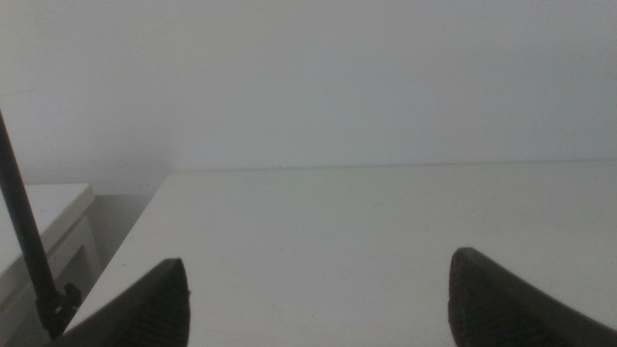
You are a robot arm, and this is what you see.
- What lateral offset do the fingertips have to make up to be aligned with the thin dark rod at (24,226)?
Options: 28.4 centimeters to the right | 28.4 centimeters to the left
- 28.4 centimeters to the left
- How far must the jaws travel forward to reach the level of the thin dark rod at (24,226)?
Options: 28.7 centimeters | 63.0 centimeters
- 28.7 centimeters
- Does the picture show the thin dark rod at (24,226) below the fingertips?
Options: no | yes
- no
